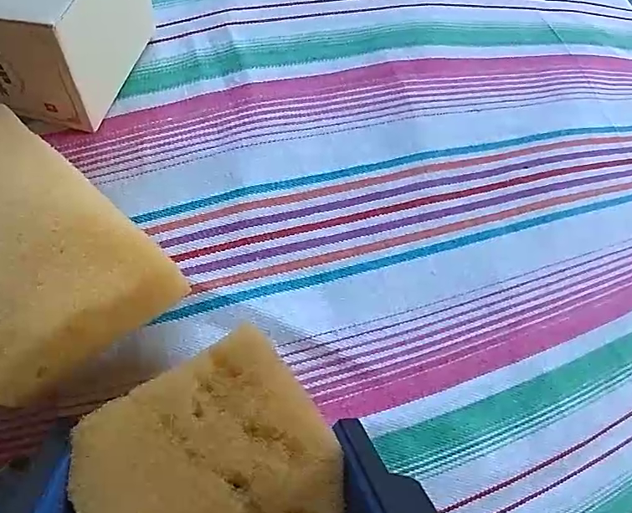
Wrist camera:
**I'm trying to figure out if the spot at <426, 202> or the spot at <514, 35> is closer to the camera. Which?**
Looks like the spot at <426, 202>.

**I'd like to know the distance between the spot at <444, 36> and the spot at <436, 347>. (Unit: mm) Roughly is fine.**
Around 126 millimeters.

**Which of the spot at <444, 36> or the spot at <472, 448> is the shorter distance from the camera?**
The spot at <472, 448>, I think.

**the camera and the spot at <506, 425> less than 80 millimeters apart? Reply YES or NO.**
NO

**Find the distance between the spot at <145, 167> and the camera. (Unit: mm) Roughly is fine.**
Roughly 149 millimeters.

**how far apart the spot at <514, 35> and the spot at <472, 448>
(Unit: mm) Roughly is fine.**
Somewhere around 172 millimeters.

